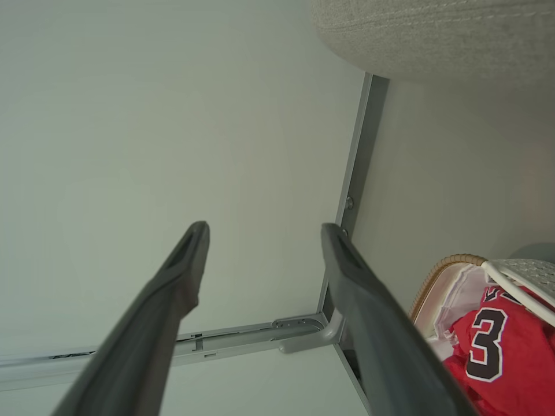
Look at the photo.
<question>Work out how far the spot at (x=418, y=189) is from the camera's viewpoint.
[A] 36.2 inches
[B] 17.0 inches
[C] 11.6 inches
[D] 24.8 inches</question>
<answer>D</answer>
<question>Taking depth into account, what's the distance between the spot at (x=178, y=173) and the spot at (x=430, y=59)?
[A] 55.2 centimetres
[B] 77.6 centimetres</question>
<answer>A</answer>
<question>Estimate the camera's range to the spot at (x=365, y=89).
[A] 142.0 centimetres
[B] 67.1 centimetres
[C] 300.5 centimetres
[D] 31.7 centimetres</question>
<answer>B</answer>
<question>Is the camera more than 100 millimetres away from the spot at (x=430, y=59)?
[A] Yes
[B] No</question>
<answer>A</answer>
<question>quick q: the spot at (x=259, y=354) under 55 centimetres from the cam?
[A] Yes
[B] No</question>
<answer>B</answer>
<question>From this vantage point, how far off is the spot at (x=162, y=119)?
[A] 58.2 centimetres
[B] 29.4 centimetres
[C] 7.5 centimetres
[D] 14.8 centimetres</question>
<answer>A</answer>
